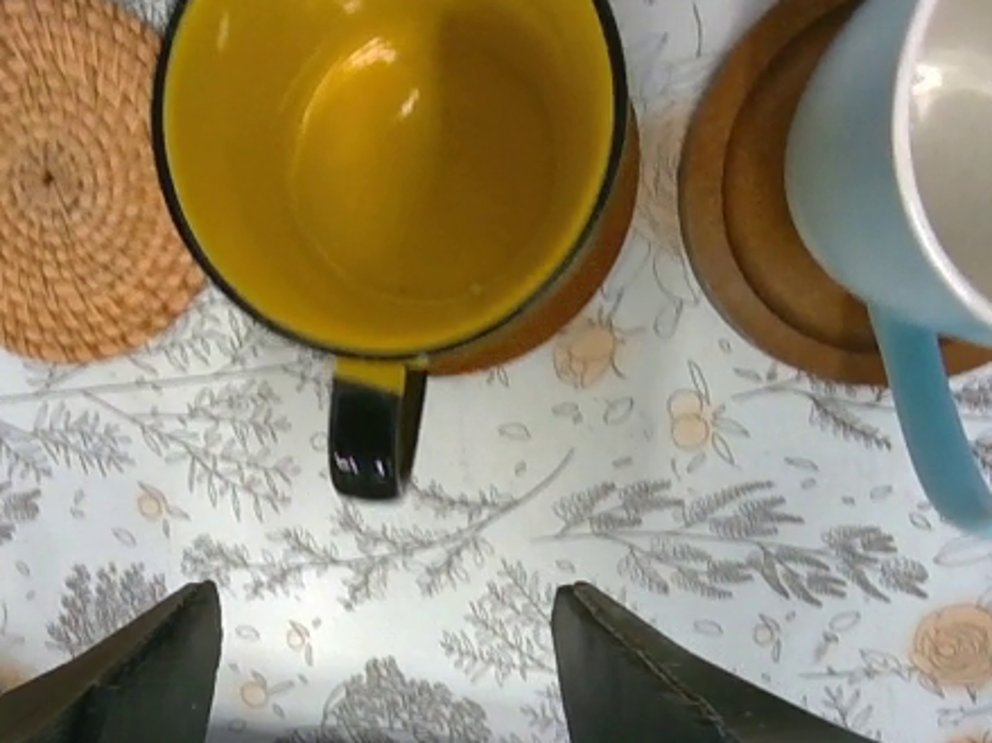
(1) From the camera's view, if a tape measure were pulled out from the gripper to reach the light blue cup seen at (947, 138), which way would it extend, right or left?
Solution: right
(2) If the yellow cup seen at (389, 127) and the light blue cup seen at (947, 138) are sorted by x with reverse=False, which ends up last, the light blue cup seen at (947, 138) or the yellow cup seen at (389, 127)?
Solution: the light blue cup
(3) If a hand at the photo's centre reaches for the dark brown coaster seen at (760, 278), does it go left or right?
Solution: right
